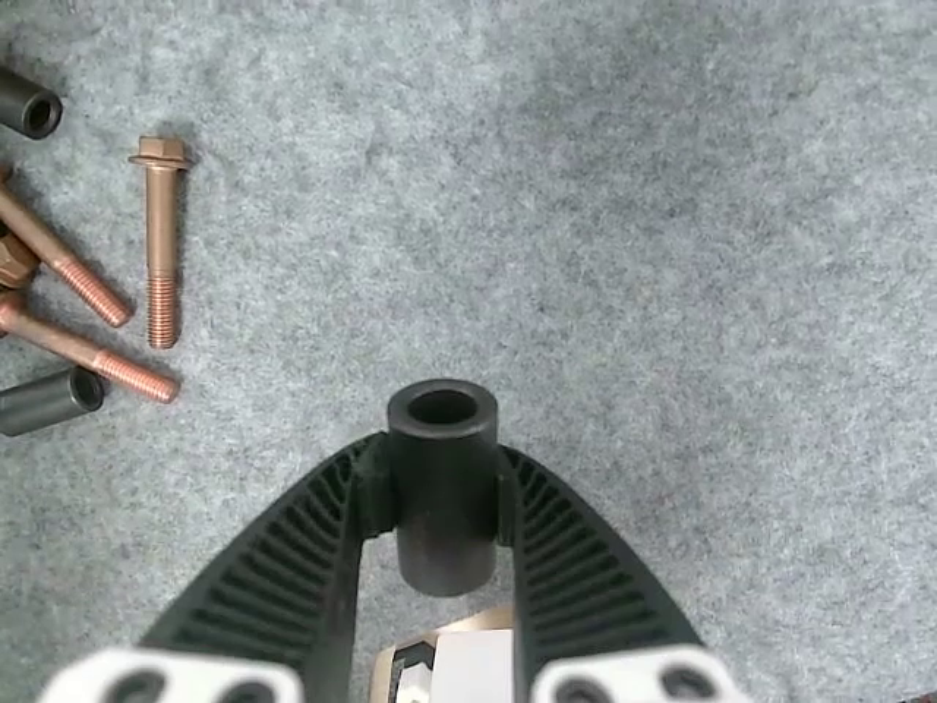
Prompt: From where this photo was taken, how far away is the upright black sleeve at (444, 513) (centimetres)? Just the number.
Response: 11.9

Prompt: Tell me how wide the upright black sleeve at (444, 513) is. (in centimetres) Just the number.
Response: 1.9

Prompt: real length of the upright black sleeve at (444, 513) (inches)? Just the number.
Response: 1.7

